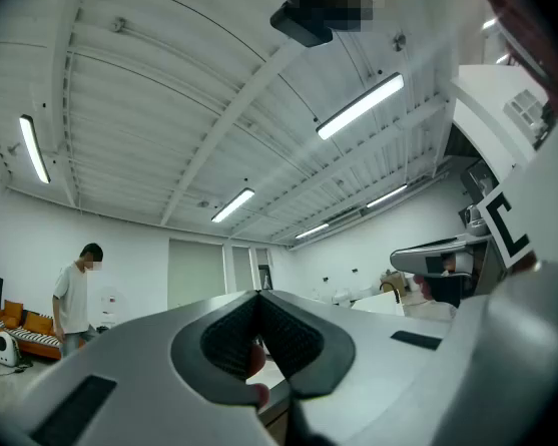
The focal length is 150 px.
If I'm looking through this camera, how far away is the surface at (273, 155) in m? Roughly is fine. 2.0m
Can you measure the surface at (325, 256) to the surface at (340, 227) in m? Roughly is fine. 1.2m
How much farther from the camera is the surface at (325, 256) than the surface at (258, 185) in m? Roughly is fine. 2.8m
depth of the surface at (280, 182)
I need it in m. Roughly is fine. 2.6m
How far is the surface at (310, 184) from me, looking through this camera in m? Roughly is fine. 2.7m
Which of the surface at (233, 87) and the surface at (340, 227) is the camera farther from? The surface at (340, 227)
